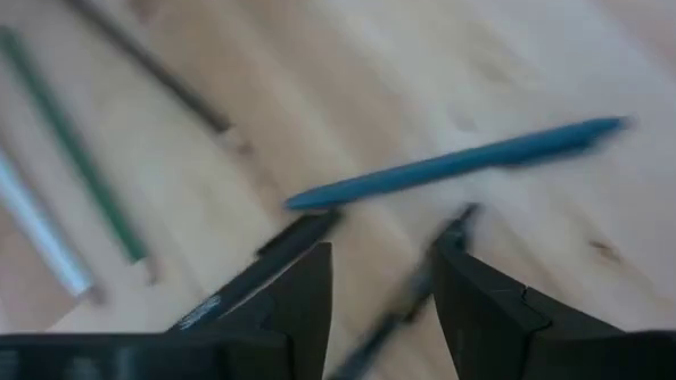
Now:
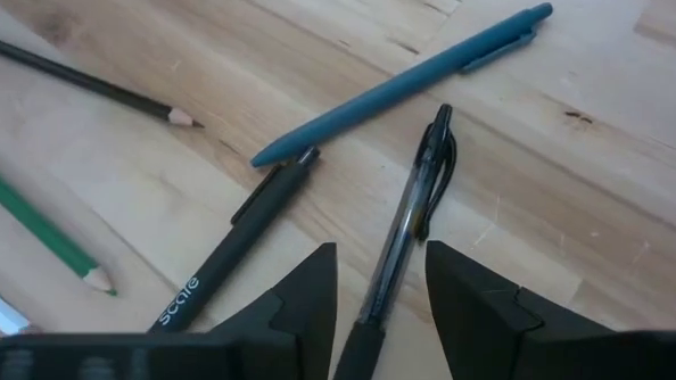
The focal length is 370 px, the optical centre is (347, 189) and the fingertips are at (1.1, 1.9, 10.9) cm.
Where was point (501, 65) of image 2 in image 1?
[544, 169]
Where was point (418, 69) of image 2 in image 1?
[459, 156]
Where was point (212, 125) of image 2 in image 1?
[260, 152]
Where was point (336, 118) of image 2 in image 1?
[367, 184]
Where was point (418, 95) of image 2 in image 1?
[452, 177]
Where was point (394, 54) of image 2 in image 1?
[445, 125]
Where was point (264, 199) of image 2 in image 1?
[287, 242]
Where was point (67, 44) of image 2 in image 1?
[152, 26]
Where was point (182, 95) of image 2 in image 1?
[243, 112]
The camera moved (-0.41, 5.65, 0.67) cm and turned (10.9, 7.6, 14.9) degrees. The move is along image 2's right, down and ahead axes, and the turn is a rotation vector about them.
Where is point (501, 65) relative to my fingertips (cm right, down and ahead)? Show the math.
In image 1: (544, 169)
Lens distortion: small
With the camera's turn undone = (544, 169) rotated by (-10.9, -7.6, -14.9) degrees = (483, 197)
Shift in y = 197 - 65 = 132 px
Pixels from centre = 197 - 189 = 8 px
Depth = (focal length × move down - pixels from centre × move ahead) / shift = (370 × 5.65 - 8 × 0.67) / 132 = (2090.5 - 5.36) / 132 = 2085.14 / 132 = 15.8 cm
Right of the camera = (x - centre x) × depth / focal length = (501 - 347) × 15.8 / 370 = 6.6 cm
Down from the camera = (y - centre y) × depth / focal length = (65 - 189) × 15.8 / 370 = -5.3 cm
Offset = (right, down, depth) - fingertips = (6.6, -5.3, 15.8) - (1.1, 1.9, 10.9) = (5.5, -7.2, 4.9) cm
Between the fingers? no
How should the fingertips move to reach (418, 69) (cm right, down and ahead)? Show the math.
In image 1: (459, 156)
Lens distortion: small
With the camera's turn undone = (459, 156) rotated by (-10.9, -7.6, -14.9) degrees = (404, 205)
Shift in y = 205 - 69 = 136 px
Pixels from centre = 205 - 189 = 16 px
Depth = (focal length × move down - pixels from centre × move ahead) / shift = (370 × 5.65 - 16 × 0.67) / 136 = (2090.5 - 10.72) / 136 = 2079.78 / 136 = 15.3 cm
Right of the camera = (x - centre x) × depth / focal length = (418 - 347) × 15.3 / 370 = 2.9 cm
Down from the camera = (y - centre y) × depth / focal length = (69 - 189) × 15.3 / 370 = -5.0 cm
Offset = (right, down, depth) - fingertips = (2.9, -5.0, 15.3) - (1.1, 1.9, 10.9) = (1.8, -6.9, 4.4) cm
Between the fingers? no
